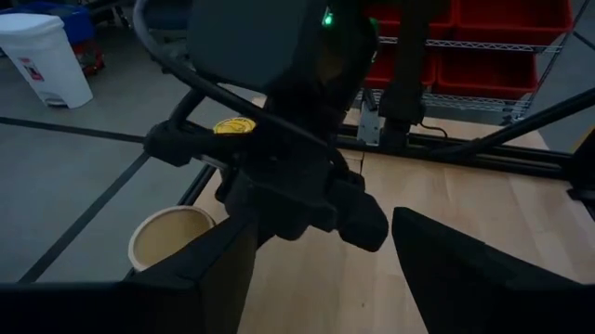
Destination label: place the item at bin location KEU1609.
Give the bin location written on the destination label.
KEU1609
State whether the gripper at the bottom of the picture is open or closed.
The gripper is open.
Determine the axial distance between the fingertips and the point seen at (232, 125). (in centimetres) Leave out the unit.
22.3
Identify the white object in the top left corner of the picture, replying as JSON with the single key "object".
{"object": "white bin"}
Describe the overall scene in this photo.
A dark robot arm or similar mechanism hangs over a light wooden table, with black gripper fingers reaching in from the bottom of the view. A round tan object sits near the table's left edge. Behind the table are red bins on a wire rack and a grey floor with dark lines and a white bin.
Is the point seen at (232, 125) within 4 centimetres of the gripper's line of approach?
No.
